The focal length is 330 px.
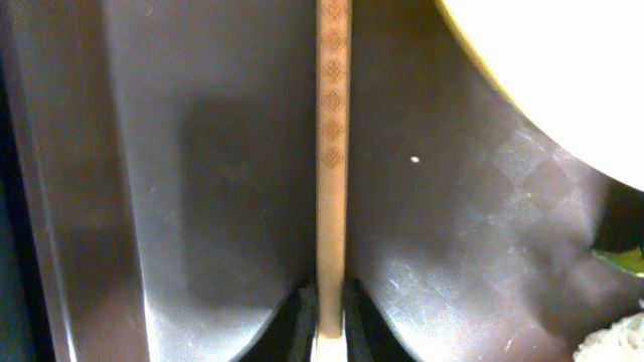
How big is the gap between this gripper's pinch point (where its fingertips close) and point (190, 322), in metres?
0.040

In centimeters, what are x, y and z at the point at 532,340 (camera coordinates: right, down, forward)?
(6.7, 5.1, 10.4)

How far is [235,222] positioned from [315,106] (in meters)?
0.039

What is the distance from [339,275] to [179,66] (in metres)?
0.071

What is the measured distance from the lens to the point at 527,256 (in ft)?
0.323

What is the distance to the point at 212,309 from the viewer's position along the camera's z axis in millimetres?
97

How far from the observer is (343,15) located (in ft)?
0.264

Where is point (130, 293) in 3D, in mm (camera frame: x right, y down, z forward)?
(-55, 32, 93)

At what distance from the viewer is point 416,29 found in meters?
0.085

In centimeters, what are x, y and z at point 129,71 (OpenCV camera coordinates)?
(-5.0, -2.8, 8.3)

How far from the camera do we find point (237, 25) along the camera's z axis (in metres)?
0.082

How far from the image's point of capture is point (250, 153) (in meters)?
0.089

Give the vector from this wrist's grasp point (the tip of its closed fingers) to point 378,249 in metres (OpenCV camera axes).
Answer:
(0.017, -0.014, 0.001)

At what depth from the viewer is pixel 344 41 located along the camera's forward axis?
3.22 inches

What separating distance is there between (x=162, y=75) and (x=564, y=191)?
0.117 m

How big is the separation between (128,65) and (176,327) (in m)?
0.075

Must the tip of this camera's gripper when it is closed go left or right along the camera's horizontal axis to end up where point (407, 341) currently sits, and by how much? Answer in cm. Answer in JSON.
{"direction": "right", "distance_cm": 2.7}

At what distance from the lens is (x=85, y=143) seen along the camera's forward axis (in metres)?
0.081

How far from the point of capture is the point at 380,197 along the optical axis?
9.3cm

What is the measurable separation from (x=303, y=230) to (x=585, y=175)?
0.084m

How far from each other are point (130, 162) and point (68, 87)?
2.2cm
